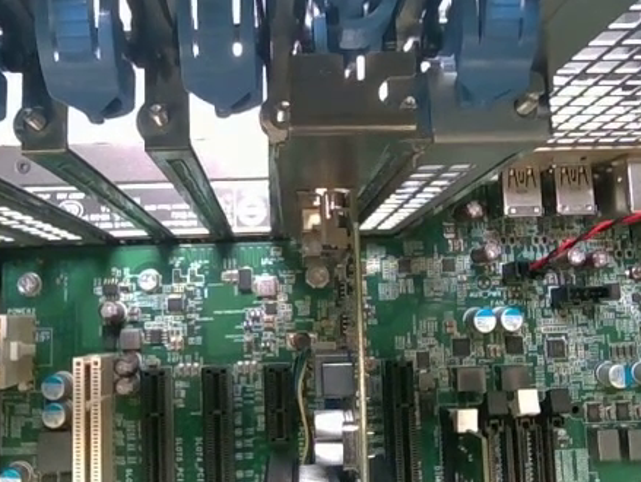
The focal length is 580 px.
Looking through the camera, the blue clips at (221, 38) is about 8.1 cm away.
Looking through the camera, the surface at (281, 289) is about 20.0 cm away.
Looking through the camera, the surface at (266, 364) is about 19.6 cm away.
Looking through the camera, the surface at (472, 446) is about 18.0 cm away.
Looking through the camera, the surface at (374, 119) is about 9.6 cm away.
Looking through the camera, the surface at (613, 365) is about 20.1 cm away.
